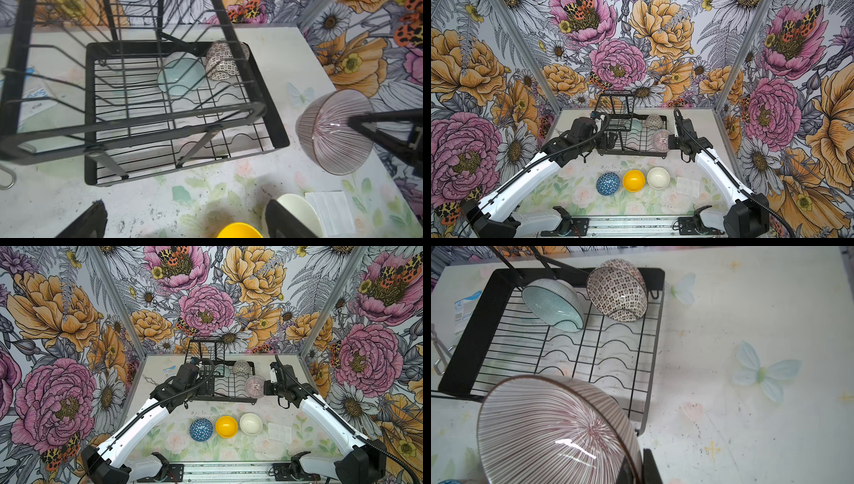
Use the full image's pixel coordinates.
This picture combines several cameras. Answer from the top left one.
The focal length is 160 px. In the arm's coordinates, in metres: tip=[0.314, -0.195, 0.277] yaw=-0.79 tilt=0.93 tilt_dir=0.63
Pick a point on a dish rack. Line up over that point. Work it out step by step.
Dish rack: pixel (12, 78)
Where the gripper would land: (160, 205)
Offset right in the image: about -0.117 m
Offset up in the image: about 0.075 m
Image right, in the arm's axes = (cos(yaw), sin(yaw)) = (cos(-0.79), sin(-0.79)) = (0.704, -0.710)
Image up, in the arm's axes = (-sin(yaw), cos(yaw)) = (0.710, 0.704)
Move = offset right * image right + offset up * image up = -0.117 * (0.704, -0.710) + 0.075 * (0.710, 0.704) = (-0.029, 0.136) m
Goal = tip + move = (0.314, -0.195) + (-0.029, 0.136) = (0.285, -0.059) m
Distance to move = sqrt((-0.029)^2 + 0.136^2) = 0.139 m
Lined up already (within 0.02 m)? 0.139 >= 0.02, so no
